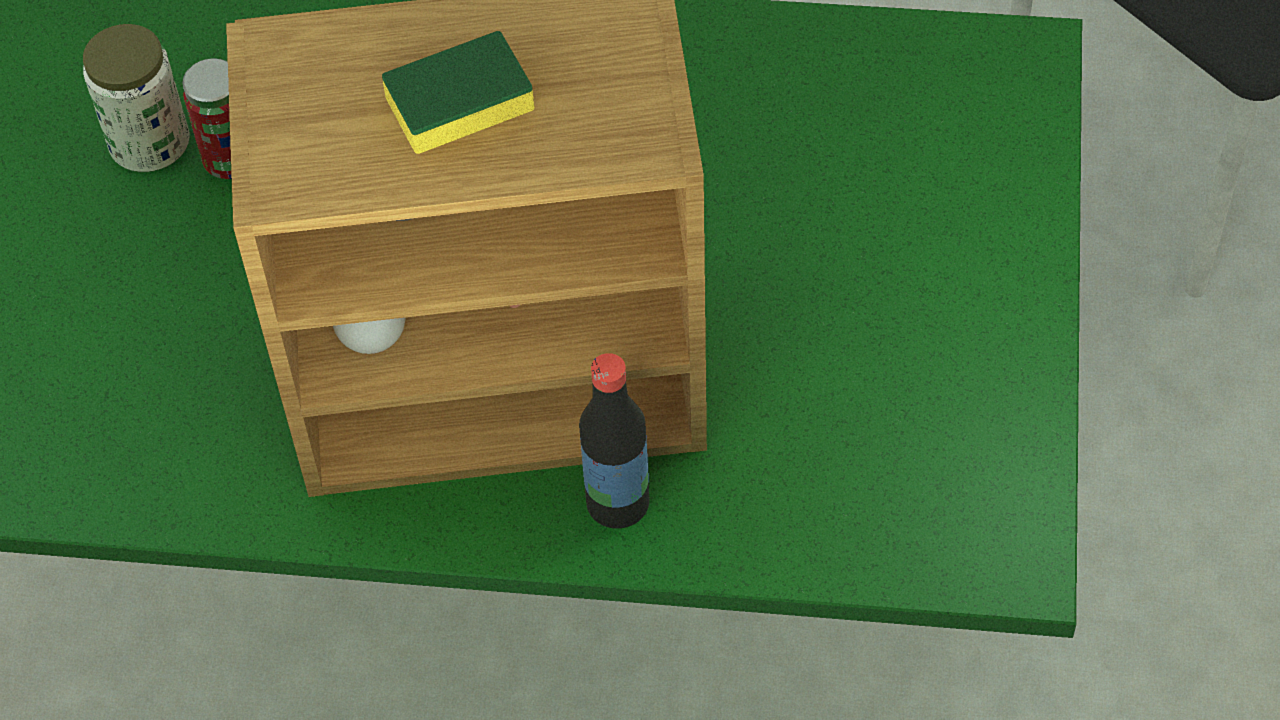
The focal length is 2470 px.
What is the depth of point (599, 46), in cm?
208.6
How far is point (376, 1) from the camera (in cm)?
269.4
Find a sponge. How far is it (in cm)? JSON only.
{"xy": [458, 91], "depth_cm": 202.3}
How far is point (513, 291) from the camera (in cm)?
211.9
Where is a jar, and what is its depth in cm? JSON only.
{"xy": [135, 97], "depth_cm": 246.9}
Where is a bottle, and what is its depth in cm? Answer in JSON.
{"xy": [614, 448], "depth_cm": 220.5}
